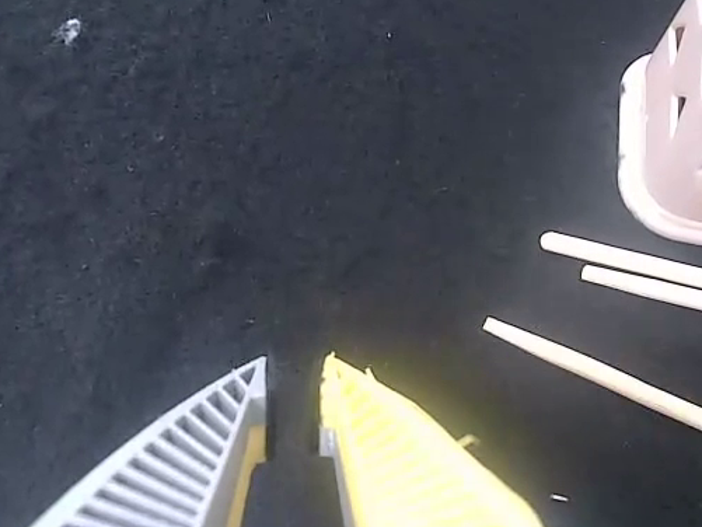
**Question:** Relative to the camera, is the spot at pixel (315, 105) nearer than the spot at pixel (676, 55)?
**Answer:** no

**Question:** Relative to the camera, is the spot at pixel (503, 217) nearer than the spot at pixel (552, 471)?
**Answer:** no

**Question:** So how far away from us is the spot at pixel (617, 313) in this picture (inches)? Leave out the unit.
**Answer:** 7.3

**Question:** From the camera, how far is the spot at pixel (100, 302) (inches)? Leave out the unit.
**Answer:** 7.1

**Question:** At what distance from the camera does the spot at pixel (341, 286) appear (inches)? Leave out the unit.
**Answer:** 7.3

**Question:** Estimate how far the spot at pixel (552, 471) lies from the spot at pixel (100, 302) in the physical scene. Give it in inches. Leave out the unit.
**Answer:** 5.2

